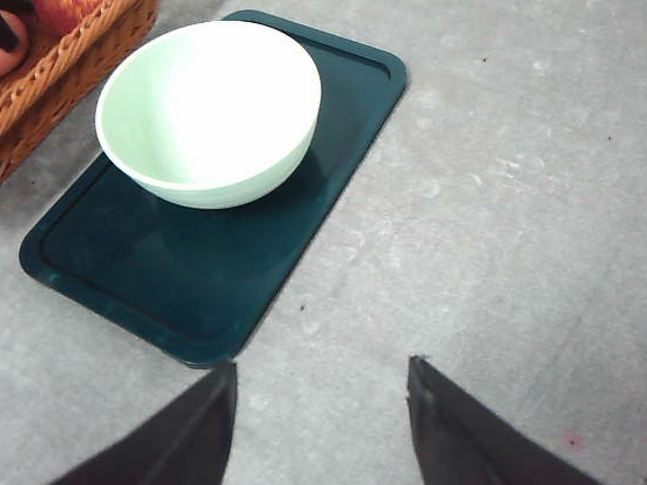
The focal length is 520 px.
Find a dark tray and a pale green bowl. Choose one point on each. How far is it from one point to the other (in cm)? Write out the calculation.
Dark tray: at (230, 274), depth ≈ 32.0 cm
Pale green bowl: at (208, 105), depth ≈ 36.4 cm
Offset across the image ≈ 11.8 cm
Depth offset = 36.4 − 32.0 = 4.4 cm
Straight-line distance = √(offset across the image² + depth offset²) = √(11.8² + 4.4²) = 12.6 cm
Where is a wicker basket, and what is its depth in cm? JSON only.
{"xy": [49, 77], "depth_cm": 33.4}
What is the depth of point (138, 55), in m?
0.333
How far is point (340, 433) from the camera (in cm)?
27.6
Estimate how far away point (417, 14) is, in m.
0.425
